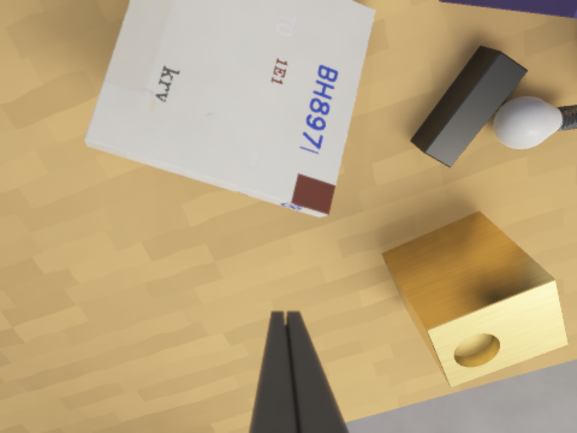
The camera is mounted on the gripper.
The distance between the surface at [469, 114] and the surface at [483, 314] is 10.9 centimeters.
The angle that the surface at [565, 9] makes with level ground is 90°.
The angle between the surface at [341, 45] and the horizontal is 36°.
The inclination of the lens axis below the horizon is 60°.
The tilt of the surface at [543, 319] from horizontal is 0°.
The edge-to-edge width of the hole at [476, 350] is 2.6 centimeters.
